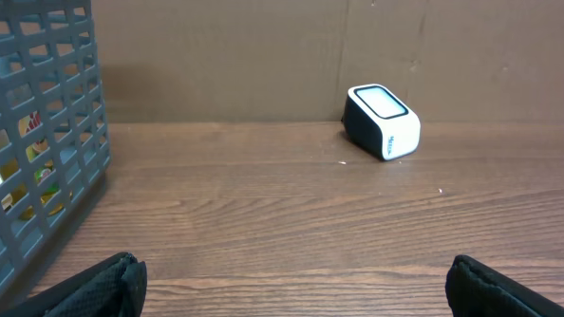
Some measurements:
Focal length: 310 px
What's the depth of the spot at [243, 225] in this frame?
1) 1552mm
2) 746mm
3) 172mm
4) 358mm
4
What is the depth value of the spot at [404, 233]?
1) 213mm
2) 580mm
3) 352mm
3
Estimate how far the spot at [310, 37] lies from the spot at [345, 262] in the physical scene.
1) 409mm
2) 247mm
1
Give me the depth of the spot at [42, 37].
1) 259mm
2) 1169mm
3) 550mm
1
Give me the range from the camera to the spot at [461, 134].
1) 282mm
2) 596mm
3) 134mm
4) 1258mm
2
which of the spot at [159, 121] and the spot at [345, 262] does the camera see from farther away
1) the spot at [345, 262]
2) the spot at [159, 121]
2
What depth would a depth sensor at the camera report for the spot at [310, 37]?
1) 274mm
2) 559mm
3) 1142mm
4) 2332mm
2
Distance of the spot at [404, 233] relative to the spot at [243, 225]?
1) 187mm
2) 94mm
1
